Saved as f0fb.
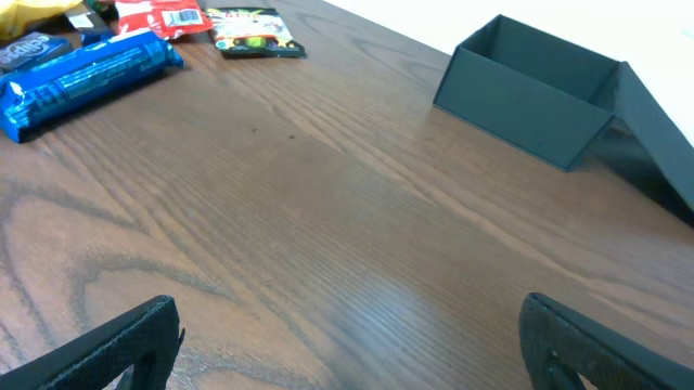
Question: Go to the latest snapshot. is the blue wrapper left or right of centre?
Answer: left

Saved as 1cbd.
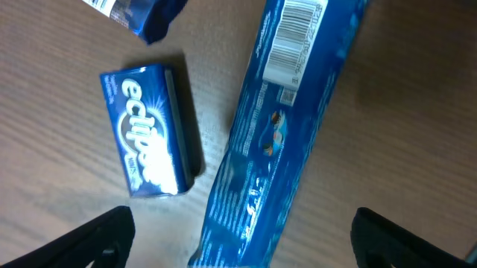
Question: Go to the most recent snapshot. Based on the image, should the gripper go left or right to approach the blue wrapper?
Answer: left

